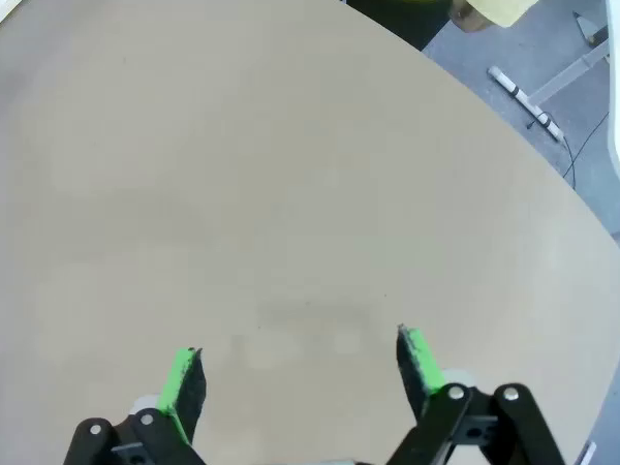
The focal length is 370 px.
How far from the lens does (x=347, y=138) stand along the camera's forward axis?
0.291 metres

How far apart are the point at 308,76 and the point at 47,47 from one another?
0.254 m

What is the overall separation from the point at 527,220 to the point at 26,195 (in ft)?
1.449

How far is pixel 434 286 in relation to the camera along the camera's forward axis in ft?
0.935

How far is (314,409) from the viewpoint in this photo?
0.253 meters

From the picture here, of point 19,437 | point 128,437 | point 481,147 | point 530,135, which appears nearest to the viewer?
point 128,437

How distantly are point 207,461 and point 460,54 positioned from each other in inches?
58.49

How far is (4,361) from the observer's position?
212 mm

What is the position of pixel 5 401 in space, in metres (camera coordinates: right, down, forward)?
(-0.248, 0.136, 0.206)

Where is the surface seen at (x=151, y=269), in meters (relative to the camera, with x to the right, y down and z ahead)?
(-0.113, 0.026, 0.248)

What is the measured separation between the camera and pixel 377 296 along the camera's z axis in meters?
0.275

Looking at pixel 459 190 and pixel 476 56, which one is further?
pixel 476 56

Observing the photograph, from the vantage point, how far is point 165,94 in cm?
27.1

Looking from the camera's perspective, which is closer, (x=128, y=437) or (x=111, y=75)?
(x=128, y=437)

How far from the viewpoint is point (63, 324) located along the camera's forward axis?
22.9 centimetres

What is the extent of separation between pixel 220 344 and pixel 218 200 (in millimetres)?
103

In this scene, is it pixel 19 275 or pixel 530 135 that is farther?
pixel 530 135

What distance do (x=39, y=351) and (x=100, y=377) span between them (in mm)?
56

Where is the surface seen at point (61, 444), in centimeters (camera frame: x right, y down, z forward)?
(-19.5, 16.6, 21.1)

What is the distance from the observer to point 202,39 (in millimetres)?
284

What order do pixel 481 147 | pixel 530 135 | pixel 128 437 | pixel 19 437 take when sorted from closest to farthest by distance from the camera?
1. pixel 128 437
2. pixel 19 437
3. pixel 481 147
4. pixel 530 135

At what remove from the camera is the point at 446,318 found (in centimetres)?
28.3

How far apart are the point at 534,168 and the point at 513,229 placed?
0.076 m
